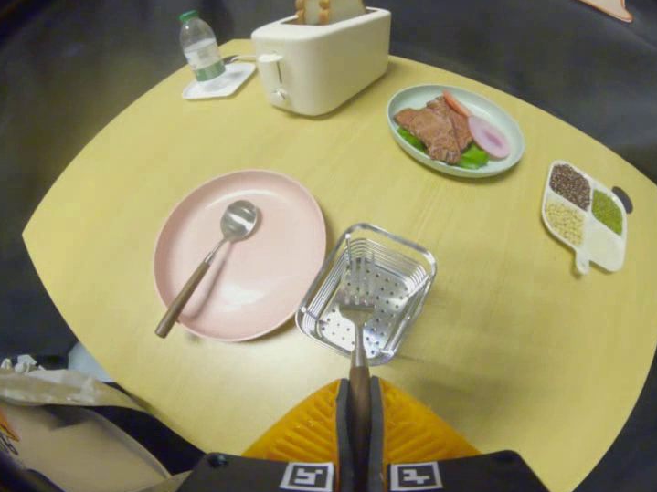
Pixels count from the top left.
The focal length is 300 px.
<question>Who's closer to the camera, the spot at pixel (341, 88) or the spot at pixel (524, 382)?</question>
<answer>Going with the spot at pixel (524, 382).</answer>
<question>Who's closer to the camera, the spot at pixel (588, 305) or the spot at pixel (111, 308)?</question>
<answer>Going with the spot at pixel (588, 305).</answer>
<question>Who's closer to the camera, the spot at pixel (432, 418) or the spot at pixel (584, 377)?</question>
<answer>Going with the spot at pixel (432, 418).</answer>
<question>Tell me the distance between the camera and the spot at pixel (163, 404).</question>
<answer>27 centimeters.</answer>
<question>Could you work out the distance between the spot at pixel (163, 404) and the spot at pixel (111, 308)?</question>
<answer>16 centimeters</answer>
